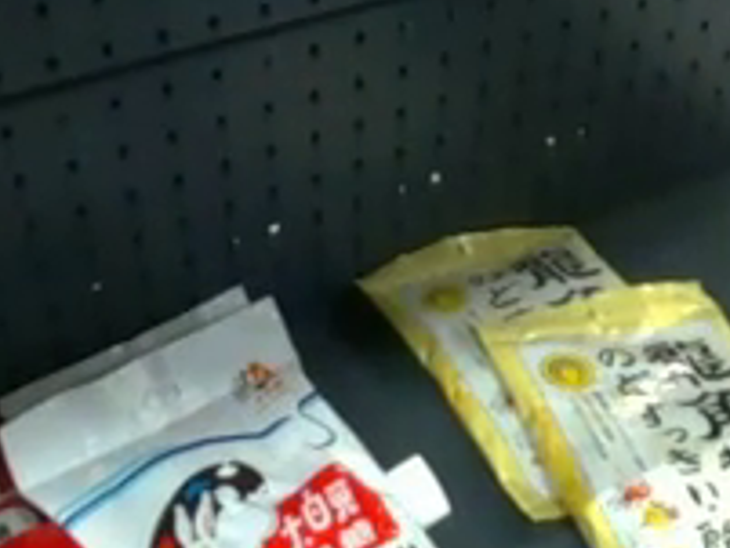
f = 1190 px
the spot at pixel (85,248) distance from viewpoint	576 millimeters
the spot at pixel (339,303) distance from viewpoint	662 millimeters
the spot at pixel (637,56) distance from viewpoint	681 millimeters
the spot at pixel (394,379) distance from viewpoint	615 millimeters
the spot at pixel (303,459) distance from viewpoint	511 millimeters
